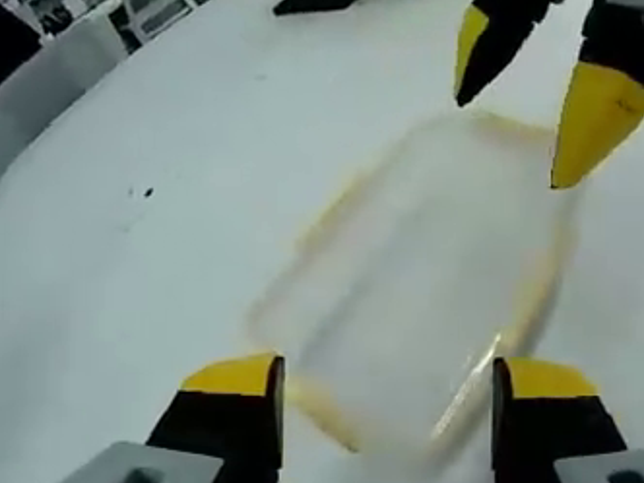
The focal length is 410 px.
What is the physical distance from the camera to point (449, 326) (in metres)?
0.223

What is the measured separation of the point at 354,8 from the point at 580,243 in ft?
1.656

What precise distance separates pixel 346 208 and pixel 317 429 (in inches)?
6.35

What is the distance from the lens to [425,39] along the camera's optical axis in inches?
16.71

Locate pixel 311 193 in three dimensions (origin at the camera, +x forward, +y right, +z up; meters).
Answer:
(0.329, -0.009, 0.039)

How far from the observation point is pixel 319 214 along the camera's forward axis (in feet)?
1.024

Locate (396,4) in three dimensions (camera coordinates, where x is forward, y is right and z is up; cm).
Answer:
(51.3, 10.0, 33.9)

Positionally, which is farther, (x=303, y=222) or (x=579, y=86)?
(x=303, y=222)

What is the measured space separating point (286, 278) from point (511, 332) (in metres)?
0.152

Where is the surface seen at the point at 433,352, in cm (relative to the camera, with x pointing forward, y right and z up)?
(21.7, 5.9, -6.3)

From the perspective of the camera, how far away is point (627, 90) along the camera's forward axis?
3.88 inches

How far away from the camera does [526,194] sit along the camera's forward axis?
0.253 meters

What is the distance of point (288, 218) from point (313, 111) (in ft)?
0.458

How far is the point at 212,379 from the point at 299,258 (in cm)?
19.7

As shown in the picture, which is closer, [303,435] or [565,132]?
[565,132]

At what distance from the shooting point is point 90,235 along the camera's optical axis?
41.2 cm

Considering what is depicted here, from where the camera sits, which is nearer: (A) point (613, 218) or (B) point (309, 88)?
(A) point (613, 218)

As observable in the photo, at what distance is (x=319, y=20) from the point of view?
56.3cm

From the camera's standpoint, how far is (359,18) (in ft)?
1.704

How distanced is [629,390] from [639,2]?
0.598 feet

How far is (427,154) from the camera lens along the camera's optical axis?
0.310m

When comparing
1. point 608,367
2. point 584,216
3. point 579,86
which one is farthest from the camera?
point 584,216

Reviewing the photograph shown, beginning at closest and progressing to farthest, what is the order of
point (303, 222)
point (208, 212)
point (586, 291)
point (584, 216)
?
point (586, 291)
point (584, 216)
point (303, 222)
point (208, 212)
